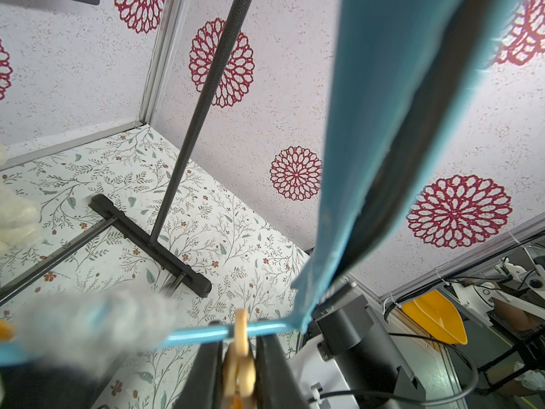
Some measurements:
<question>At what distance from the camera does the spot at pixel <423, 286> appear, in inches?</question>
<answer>31.7 inches</answer>
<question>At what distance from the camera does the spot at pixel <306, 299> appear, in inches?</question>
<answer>3.7 inches</answer>
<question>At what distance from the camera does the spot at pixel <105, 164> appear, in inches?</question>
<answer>22.6 inches</answer>
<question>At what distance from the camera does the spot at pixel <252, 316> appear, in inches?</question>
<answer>21.0 inches</answer>
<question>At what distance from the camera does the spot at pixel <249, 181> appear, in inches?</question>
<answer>32.1 inches</answer>
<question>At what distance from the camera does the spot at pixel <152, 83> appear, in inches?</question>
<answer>28.4 inches</answer>
